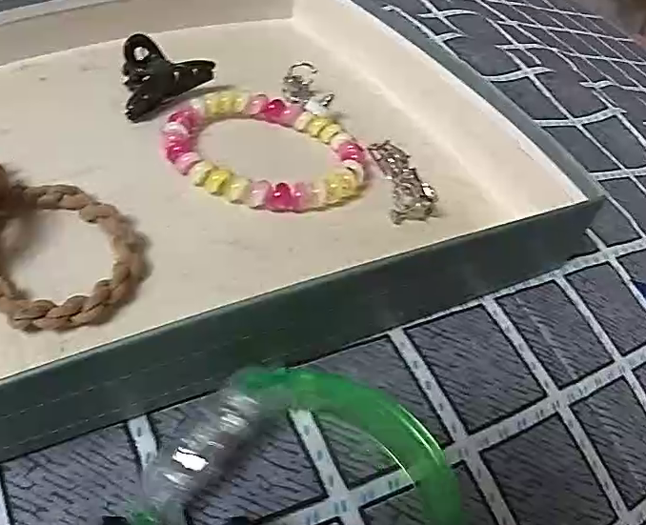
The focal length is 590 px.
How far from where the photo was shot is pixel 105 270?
0.162m

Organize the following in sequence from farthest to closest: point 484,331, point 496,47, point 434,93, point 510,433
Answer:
1. point 496,47
2. point 434,93
3. point 484,331
4. point 510,433

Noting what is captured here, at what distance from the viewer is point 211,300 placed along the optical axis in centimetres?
16.3

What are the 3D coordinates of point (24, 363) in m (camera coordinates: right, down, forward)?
(-0.077, 0.025, 0.136)

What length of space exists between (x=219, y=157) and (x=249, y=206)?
0.090 feet

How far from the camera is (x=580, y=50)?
1.403 ft

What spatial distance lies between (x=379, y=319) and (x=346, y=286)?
0.029 m

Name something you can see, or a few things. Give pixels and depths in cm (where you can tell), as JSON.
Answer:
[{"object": "tray", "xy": [76, 401], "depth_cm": 11.6}, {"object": "pink-and-yellow beaded bracelet", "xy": [267, 153]}, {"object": "green plastic bangle", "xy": [372, 496]}, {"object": "braided brown band", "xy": [67, 258]}]

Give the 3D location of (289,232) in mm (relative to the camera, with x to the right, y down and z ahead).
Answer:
(-11, -10, 189)

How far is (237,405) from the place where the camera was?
0.443 ft

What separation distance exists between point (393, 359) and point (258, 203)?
0.218 ft

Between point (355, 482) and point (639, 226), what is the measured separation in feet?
0.668

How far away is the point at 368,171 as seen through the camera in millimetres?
222

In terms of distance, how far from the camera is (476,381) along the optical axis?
16.8 centimetres

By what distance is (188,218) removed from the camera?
0.184 meters

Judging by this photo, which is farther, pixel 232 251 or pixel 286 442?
pixel 232 251

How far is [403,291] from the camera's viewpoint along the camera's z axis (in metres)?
0.157

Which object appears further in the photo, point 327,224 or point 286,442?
point 327,224
